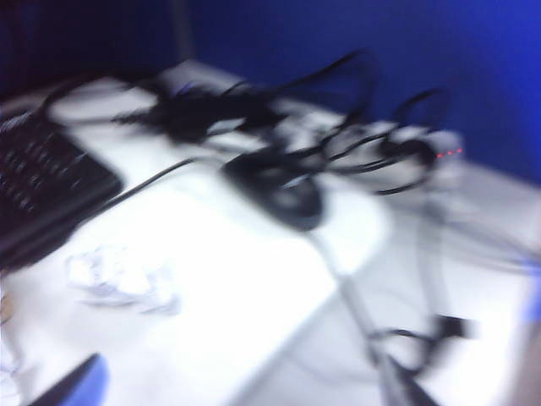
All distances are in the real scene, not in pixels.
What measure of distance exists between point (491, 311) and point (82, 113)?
0.464 metres

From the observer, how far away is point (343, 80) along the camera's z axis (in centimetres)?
52.9

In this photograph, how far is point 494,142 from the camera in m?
0.454

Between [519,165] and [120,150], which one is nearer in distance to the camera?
[120,150]

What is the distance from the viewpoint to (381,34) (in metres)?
0.463

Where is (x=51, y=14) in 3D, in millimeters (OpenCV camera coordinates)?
(-285, -238, 483)

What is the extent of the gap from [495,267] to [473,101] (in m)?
0.198

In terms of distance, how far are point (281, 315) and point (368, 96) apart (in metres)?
0.358

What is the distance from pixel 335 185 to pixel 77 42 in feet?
1.383

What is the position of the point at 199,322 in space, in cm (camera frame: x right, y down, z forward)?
(-5.3, 7.9, 25.7)

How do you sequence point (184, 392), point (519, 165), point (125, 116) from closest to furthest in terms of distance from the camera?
point (184, 392), point (125, 116), point (519, 165)

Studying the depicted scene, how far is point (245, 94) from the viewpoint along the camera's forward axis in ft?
1.484

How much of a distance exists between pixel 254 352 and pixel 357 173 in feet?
0.802

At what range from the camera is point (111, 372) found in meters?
0.233

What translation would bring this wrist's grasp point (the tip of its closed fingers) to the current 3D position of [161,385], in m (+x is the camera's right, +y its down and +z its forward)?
(-0.060, 0.069, 0.133)

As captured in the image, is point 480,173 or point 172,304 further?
point 480,173

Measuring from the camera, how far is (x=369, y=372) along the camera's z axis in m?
0.282

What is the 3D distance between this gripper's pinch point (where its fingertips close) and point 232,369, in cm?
15.6

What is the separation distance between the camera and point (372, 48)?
48.0 centimetres

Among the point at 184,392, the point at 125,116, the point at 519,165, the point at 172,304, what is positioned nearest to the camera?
the point at 184,392

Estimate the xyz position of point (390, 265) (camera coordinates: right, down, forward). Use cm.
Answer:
(10.5, 5.6, 35.5)

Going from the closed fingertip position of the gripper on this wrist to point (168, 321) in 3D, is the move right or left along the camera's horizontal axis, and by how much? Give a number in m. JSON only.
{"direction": "left", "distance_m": 0.064}

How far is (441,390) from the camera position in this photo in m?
0.275

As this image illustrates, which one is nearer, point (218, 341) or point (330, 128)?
point (218, 341)

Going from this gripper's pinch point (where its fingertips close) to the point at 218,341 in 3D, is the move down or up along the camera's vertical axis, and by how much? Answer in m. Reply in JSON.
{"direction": "down", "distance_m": 0.051}

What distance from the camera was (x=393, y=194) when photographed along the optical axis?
41.4 centimetres

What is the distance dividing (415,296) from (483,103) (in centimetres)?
24.9
